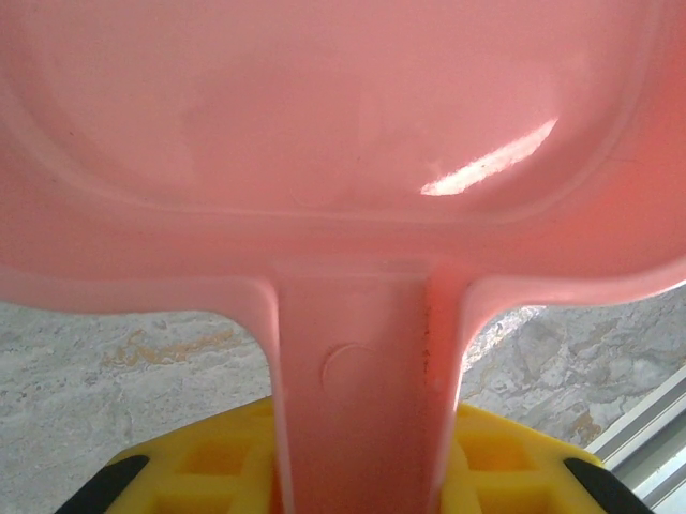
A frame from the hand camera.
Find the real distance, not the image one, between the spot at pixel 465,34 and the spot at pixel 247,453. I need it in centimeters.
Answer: 8.5 cm
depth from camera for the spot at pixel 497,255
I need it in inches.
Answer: 2.6 in
